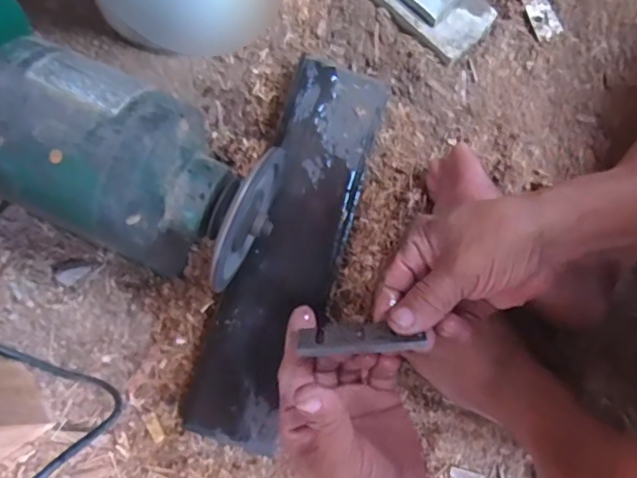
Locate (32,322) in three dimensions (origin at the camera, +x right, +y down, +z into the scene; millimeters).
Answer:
(-276, 81, 547)

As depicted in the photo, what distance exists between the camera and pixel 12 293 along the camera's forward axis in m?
0.547

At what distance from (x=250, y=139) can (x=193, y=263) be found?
0.473 feet

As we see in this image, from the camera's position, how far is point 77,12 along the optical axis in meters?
0.615

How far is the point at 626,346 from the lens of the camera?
0.587 metres

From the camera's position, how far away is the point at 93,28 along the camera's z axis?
608mm

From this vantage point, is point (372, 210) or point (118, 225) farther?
point (372, 210)

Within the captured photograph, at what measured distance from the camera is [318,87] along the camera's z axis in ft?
1.855

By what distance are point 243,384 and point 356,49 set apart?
1.202 ft

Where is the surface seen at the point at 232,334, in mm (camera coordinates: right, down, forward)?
(-79, 88, 520)

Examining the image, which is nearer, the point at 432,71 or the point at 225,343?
the point at 225,343

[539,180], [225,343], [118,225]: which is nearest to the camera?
[118,225]

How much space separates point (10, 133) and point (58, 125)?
3.4cm

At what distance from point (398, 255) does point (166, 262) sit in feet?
0.877

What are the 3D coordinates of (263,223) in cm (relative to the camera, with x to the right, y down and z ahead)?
(-4.3, -1.3, 44.7)

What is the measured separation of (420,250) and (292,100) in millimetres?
261

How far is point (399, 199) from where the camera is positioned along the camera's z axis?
1.892ft

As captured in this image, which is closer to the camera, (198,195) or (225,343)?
(198,195)

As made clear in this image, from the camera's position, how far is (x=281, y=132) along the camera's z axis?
556mm

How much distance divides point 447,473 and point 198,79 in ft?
1.566

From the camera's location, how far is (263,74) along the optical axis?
614 mm

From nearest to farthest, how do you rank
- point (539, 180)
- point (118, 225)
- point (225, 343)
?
point (118, 225) < point (225, 343) < point (539, 180)

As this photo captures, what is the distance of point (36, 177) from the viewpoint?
15.79 inches
